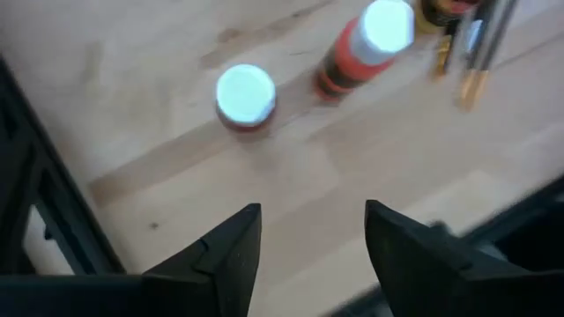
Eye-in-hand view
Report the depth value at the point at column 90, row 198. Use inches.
9.1 inches
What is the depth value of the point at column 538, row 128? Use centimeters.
25.4 centimeters
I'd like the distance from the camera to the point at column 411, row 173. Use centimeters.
24.9 centimeters
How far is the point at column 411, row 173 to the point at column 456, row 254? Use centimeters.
19.9 centimeters
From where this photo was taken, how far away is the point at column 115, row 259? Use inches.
9.1 inches
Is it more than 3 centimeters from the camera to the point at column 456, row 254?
yep
